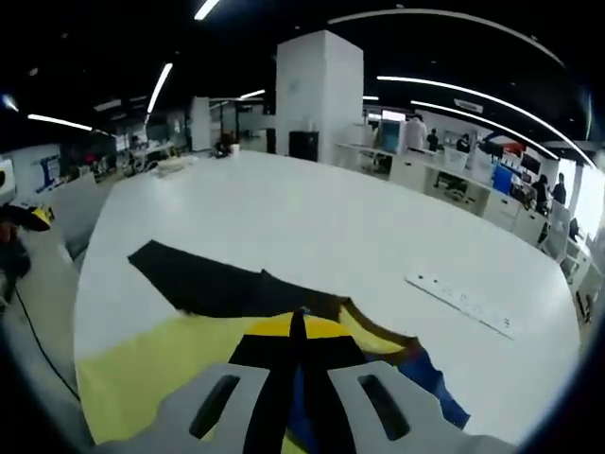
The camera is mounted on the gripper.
**Question:** Who is nearer to the camera, the white pillar at pixel 316,95 or the spot at pixel 400,121? Reply in plain English.
**Answer:** The spot at pixel 400,121, I think.

**Question:** At what distance from the camera does the long white strip at pixel 462,302 appear? Reply in plain English.
**Answer:** 0.25 metres from the camera.

**Question:** depth from camera for the collar at pixel 382,332
Reply in plain English.
**Answer:** About 0.23 metres from the camera.

**Question:** What's the depth of the spot at pixel 316,140 in this frame? Reply in plain English.
**Answer:** 2.52 metres, roughly.

**Question:** Estimate how far from the lens the spot at pixel 128,225 is. Reply in plain English.
**Answer:** About 0.46 metres.

**Question:** Measured from the camera, is the spot at pixel 446,185 farther than the spot at pixel 249,152? Yes or no?
**Answer:** yes

**Question:** Is the spot at pixel 374,108 further back in the scene than the spot at pixel 460,155? Yes or no?
**Answer:** yes

**Question:** what is distance between the collar at pixel 382,332 and the white pillar at pixel 316,95
Reply in plain English.
**Answer:** Looks like 2.86 metres.

